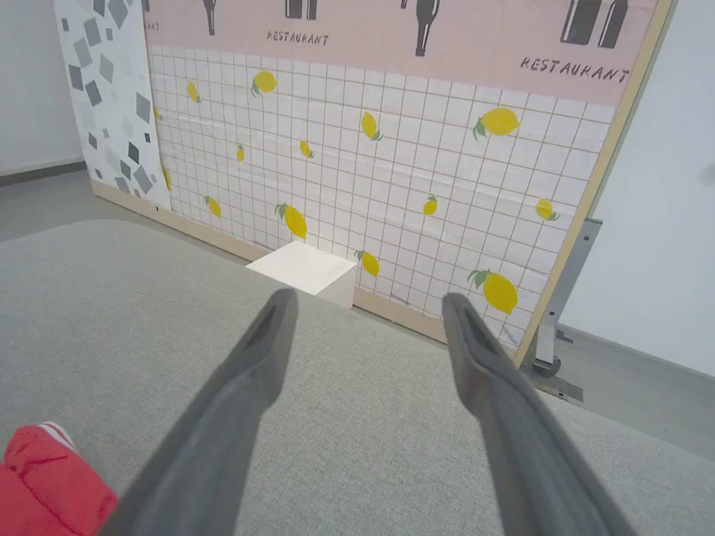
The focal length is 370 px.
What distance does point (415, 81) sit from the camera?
0.758 m

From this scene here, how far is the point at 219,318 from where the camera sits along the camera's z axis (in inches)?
16.09

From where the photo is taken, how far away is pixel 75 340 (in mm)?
353

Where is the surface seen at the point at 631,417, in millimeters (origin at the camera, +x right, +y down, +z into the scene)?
(609, 332, 808)

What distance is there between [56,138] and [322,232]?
5.227 ft

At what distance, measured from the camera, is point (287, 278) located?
0.921 metres

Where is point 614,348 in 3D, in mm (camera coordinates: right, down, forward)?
(657, 204, 935)

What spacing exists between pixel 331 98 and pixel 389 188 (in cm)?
25.3

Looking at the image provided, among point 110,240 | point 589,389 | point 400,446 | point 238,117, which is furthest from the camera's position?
point 238,117

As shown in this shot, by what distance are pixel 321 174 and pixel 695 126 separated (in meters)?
0.796

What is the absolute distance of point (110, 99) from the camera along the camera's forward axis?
1.291 meters

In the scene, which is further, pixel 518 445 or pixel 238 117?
pixel 238 117

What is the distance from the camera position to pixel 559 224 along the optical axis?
0.726 m

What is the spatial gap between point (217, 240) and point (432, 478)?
3.874 ft

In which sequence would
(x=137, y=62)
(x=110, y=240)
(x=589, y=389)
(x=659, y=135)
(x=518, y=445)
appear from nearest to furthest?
(x=518, y=445) → (x=110, y=240) → (x=659, y=135) → (x=589, y=389) → (x=137, y=62)

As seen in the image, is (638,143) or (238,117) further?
(238,117)

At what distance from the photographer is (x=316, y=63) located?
2.787ft

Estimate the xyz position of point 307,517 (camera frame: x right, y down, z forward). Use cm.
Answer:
(-3.2, 16.3, 23.9)

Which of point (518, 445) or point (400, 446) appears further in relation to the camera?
point (400, 446)

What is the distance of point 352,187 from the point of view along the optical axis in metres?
0.930

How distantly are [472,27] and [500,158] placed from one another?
24.6 centimetres

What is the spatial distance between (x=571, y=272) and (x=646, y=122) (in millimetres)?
338

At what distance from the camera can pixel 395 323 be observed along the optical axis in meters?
1.014
